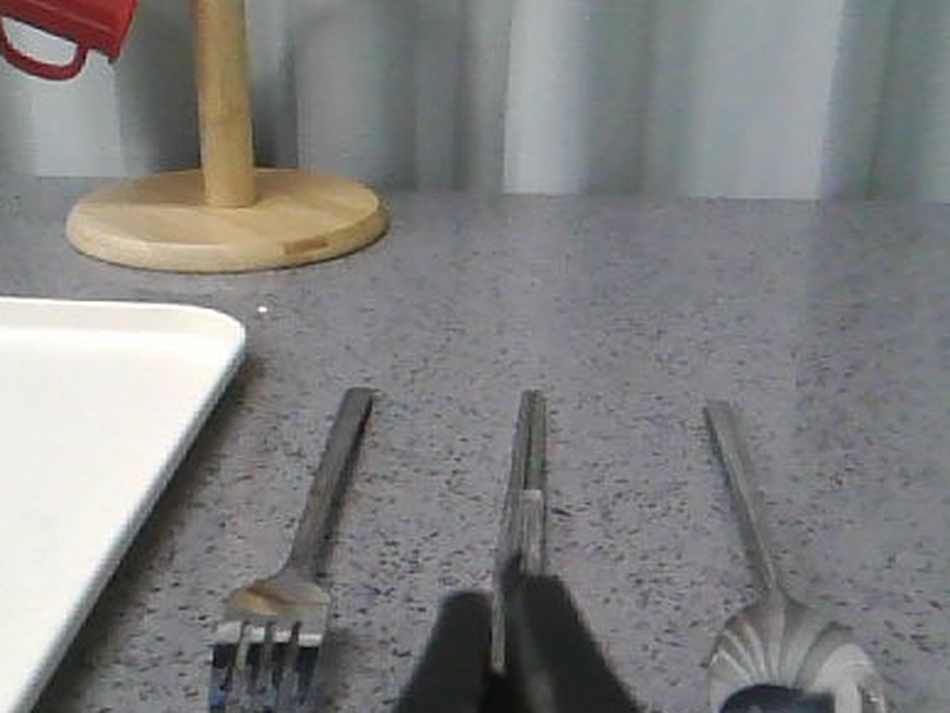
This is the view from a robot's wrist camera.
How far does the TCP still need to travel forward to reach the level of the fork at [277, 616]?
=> 132 mm.
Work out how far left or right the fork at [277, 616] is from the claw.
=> 50 mm left.
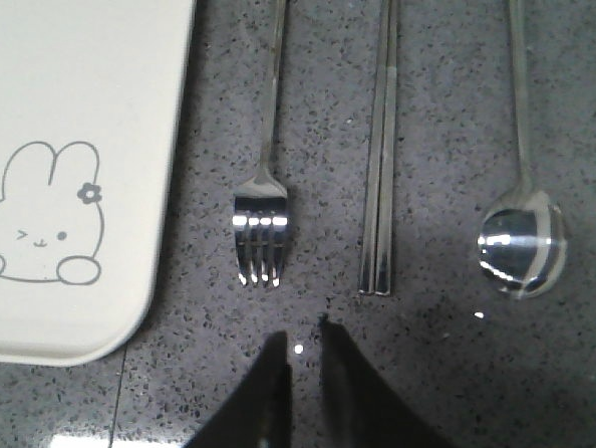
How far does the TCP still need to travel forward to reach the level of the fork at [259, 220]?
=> 107 mm.
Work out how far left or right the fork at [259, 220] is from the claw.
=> 21 mm left.
